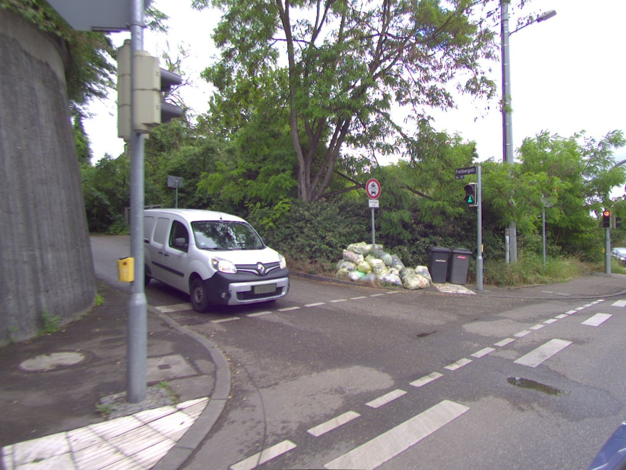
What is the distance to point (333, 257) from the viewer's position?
11.6 metres

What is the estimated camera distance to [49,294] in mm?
5418

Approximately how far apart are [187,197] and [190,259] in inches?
543

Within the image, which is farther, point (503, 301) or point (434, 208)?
point (434, 208)

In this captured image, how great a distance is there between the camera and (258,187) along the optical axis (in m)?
14.7

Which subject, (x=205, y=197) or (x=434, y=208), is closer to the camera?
(x=434, y=208)

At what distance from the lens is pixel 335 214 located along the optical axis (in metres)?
13.2

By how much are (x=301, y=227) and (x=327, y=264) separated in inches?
84.4

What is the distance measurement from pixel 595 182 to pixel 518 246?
4702 mm

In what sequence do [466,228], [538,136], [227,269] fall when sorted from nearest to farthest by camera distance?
[227,269], [466,228], [538,136]

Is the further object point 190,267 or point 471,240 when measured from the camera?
point 471,240

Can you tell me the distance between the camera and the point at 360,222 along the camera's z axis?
13216 millimetres

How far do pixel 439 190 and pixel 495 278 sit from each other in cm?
314

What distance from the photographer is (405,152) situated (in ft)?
46.8

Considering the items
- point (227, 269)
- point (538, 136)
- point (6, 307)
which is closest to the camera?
point (6, 307)

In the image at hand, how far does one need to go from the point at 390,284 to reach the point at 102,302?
6.76 metres

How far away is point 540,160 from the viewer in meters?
18.9

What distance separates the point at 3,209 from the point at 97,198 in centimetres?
2197

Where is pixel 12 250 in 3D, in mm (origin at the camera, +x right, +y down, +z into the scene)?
(-3755, 180, 4964)

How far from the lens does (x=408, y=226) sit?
42.3ft

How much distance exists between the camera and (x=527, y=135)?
17773 millimetres

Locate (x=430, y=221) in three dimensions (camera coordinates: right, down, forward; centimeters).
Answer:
(390, -42, 1278)

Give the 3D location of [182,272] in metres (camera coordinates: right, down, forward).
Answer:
(-2.54, 0.70, 7.64)
